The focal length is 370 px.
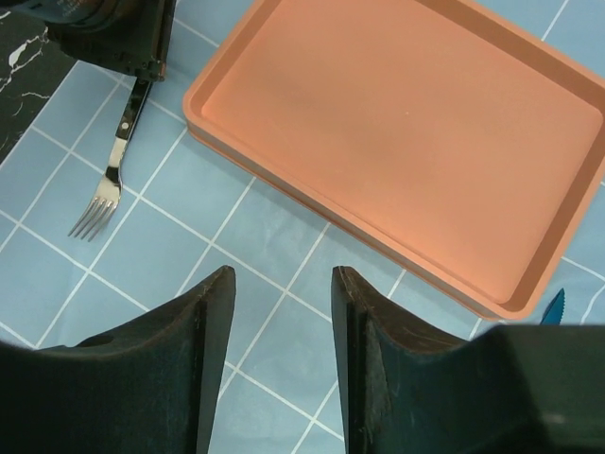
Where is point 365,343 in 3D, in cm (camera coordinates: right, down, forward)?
(1.5, 2.7, 8.8)

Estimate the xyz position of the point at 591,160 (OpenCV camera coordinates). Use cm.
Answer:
(25.8, -6.3, 32.9)

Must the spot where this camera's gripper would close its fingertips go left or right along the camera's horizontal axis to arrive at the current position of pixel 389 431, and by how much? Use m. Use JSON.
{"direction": "right", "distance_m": 0.025}

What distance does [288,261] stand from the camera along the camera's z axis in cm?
34.0

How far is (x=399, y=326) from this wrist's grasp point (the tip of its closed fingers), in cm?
7.3

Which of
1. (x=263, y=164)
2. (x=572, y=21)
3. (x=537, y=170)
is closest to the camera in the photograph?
(x=263, y=164)

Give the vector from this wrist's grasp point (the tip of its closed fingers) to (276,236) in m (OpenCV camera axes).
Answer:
(-0.016, -0.011, 0.193)

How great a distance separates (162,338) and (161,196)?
295 mm

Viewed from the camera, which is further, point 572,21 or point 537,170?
point 572,21

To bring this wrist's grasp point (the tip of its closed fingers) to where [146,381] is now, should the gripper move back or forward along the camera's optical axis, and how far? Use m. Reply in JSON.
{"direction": "back", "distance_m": 0.088}

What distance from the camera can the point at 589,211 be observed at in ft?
1.131

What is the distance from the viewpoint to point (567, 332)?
3.4 centimetres

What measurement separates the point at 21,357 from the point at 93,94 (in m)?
0.391

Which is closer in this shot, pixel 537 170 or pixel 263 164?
pixel 263 164

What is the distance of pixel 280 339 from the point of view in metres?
0.333

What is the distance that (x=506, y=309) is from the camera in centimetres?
31.1

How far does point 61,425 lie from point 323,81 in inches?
13.66

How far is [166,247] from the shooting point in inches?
13.44

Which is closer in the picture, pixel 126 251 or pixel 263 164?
pixel 263 164

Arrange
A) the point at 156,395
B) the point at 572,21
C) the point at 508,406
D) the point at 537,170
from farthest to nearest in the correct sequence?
the point at 572,21
the point at 537,170
the point at 156,395
the point at 508,406

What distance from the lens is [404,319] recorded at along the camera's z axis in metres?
0.088

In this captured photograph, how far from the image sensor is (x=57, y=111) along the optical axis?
1.164 feet

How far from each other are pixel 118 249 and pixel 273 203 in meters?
0.149

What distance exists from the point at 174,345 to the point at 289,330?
266mm

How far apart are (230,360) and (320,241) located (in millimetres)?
134

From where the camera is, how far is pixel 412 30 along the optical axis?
13.90 inches

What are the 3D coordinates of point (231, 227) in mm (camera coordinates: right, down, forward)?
(-66, -3, 343)
